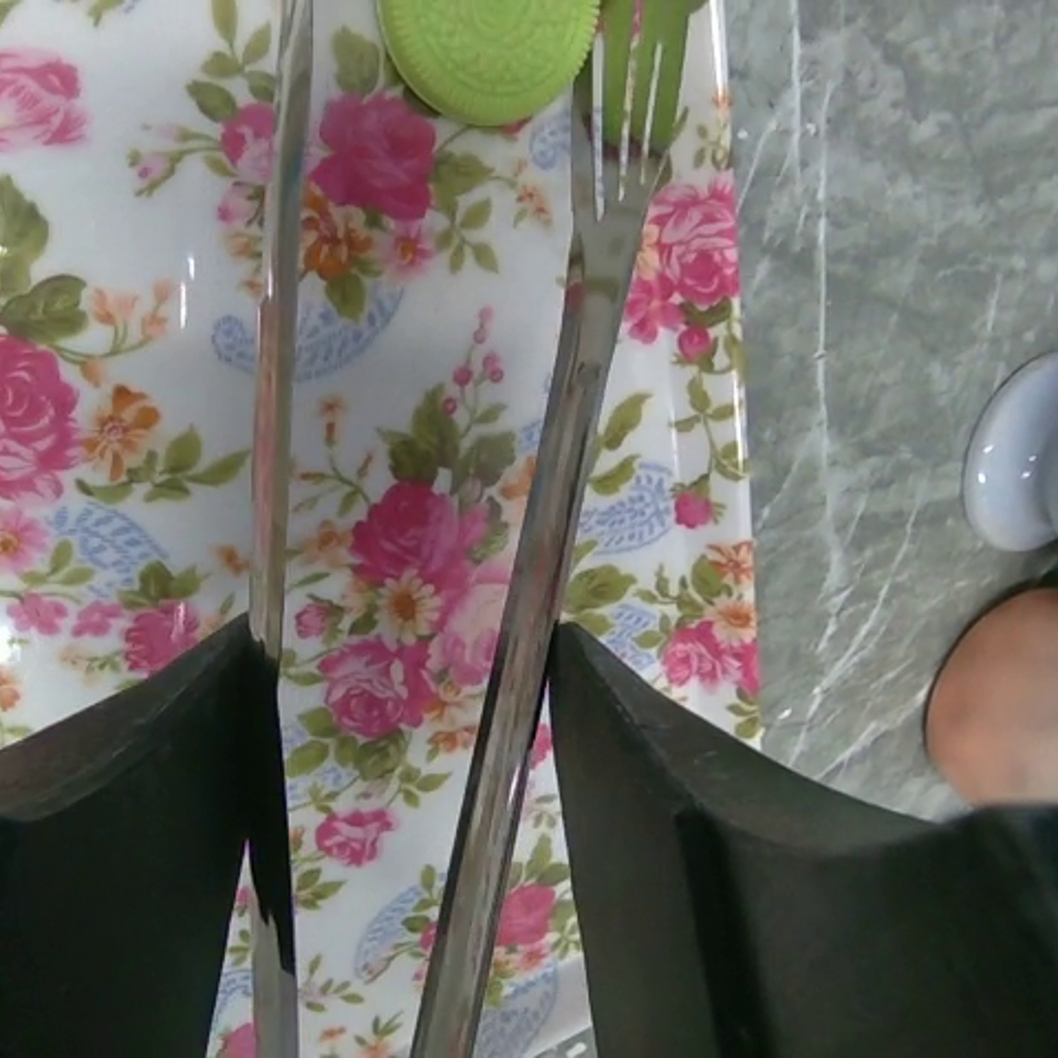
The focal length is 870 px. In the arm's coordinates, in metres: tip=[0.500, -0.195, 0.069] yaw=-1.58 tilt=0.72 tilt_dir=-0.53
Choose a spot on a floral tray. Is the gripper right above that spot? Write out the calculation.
Floral tray: pixel (3, 192)
Spot straight below the gripper: (333, 560)
Error right in the picture ≈ -0.058 m
Error up in the picture ≈ 0.073 m
Picture right, in the arm's axes = (cos(yaw), sin(yaw)) = (cos(-1.58), sin(-1.58)) = (-0.009, -1.000)
Picture up, in the arm's axes = (-sin(yaw), cos(yaw)) = (1.000, -0.009)
Move = error right × picture right + error up × picture up = -0.058 × (-0.009, -1.000) + 0.073 × (1.000, -0.009) = (0.074, 0.057) m
Target = tip + move = (0.500, -0.195) + (0.074, 0.057) = (0.574, -0.138) m
Distance to move = √(0.074² + 0.057²) = 0.093 m
Lined up (within 0.02 m)? 0.093 ≥ 0.02, so no
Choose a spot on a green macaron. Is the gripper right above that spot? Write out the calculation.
Green macaron: pixel (483, 60)
Spot straight below the gripper: (333, 560)
Error right in the picture ≈ 0.030 m
Error up in the picture ≈ 0.101 m
Picture right, in the arm's axes = (cos(yaw), sin(yaw)) = (cos(-1.58), sin(-1.58)) = (-0.009, -1.000)
Picture up, in the arm's axes = (-sin(yaw), cos(yaw)) = (1.000, -0.009)
Move = error right × picture right + error up × picture up = 0.030 × (-0.009, -1.000) + 0.101 × (1.000, -0.009) = (0.101, -0.031) m
Target = tip + move = (0.500, -0.195) + (0.101, -0.031) = (0.601, -0.226) m
Distance to move = √(0.101² + (-0.031)²) = 0.106 m
Lined up (within 0.02 m)? 0.106 ≥ 0.02, so no
